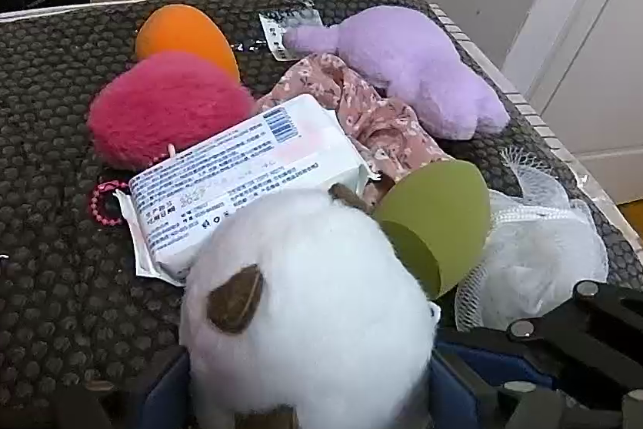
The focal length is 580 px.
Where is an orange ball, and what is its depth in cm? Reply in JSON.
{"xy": [174, 26], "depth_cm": 24.9}
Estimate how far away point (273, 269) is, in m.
0.137
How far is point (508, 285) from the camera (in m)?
0.188
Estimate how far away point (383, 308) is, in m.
0.139
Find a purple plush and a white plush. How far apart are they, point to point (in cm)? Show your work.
Purple plush: pixel (397, 47), depth ≈ 28.0 cm
White plush: pixel (337, 343), depth ≈ 13.2 cm
Gap in the image plane ≈ 12.4 cm
Depth gap = 28.0 - 13.2 = 14.8 cm
Distance = √(gap in the image plane² + depth gap²) = √(12.4² + 14.8²) = 19.3 cm
